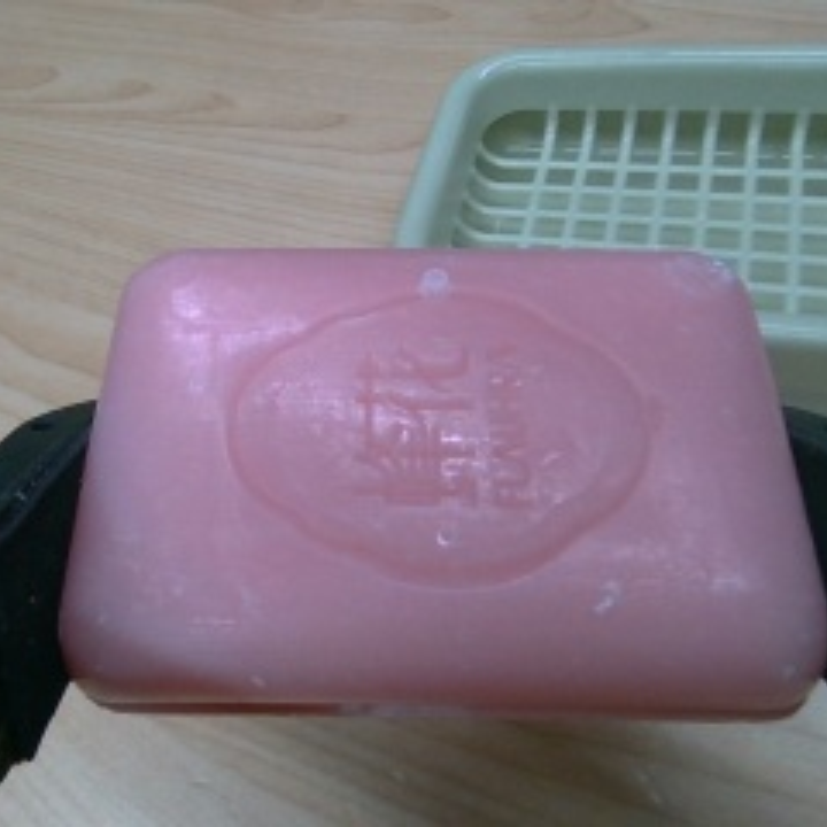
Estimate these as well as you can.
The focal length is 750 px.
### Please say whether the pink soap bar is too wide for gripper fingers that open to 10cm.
no

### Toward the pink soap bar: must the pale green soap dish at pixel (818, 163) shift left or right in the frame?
left

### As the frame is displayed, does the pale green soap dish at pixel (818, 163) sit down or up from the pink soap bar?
up

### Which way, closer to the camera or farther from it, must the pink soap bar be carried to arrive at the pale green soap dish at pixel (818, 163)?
farther

